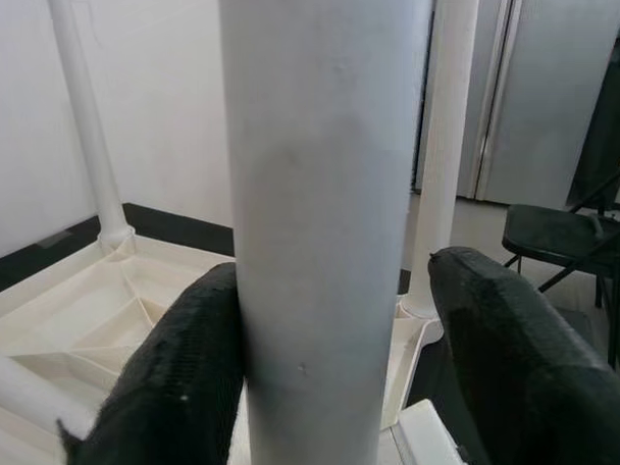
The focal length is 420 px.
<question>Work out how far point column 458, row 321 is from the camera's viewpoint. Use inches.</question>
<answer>3.3 in</answer>
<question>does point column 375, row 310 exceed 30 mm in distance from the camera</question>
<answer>yes</answer>
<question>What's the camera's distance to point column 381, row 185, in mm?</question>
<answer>67 mm</answer>
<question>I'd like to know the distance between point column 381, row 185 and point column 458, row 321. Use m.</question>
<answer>0.036 m</answer>
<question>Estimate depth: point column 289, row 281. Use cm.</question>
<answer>7.2 cm</answer>
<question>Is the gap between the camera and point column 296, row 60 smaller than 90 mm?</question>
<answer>yes</answer>
